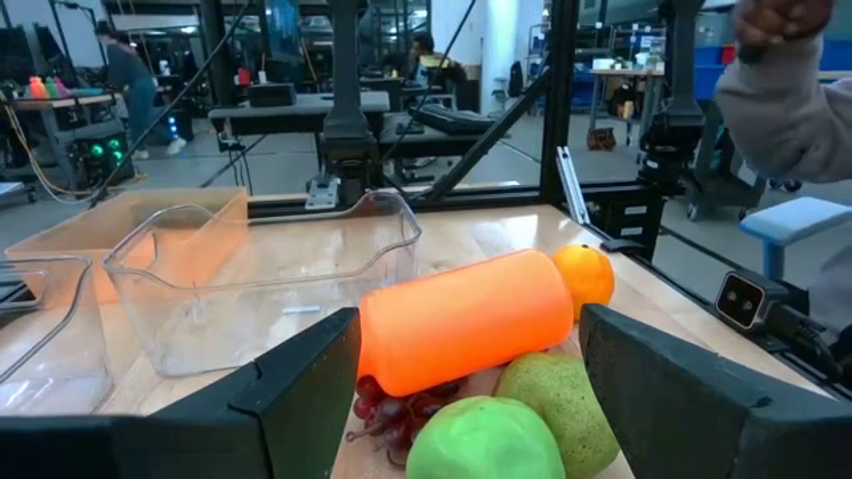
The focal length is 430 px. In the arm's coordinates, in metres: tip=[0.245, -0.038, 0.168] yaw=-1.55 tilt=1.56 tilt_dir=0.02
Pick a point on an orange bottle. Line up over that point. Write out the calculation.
Orange bottle: at (450, 323)
Going straight down, the gripper lands: below the image
Gap right in the image ≈ 0.002 m
Gap up in the image ≈ 0.144 m
Image right, in the arm's axes = (cos(yaw), sin(yaw)) = (cos(-1.55), sin(-1.55)) = (0.021, -1.000)
Image up, in the arm's axes = (-sin(yaw), cos(yaw)) = (1.000, 0.021)
Move = gap right · image right + gap up · image up = 0.002 · (0.021, -1.000) + 0.144 · (1.000, 0.021) = (0.144, 0.001) m
Goal = tip + move = (0.245, -0.038) + (0.144, 0.001) = (0.389, -0.037) m
Length of the move = √(0.144² + 0.001²) = 0.144 m
Lined up already (within 0.02 m)? 0.144 ≥ 0.02, so no
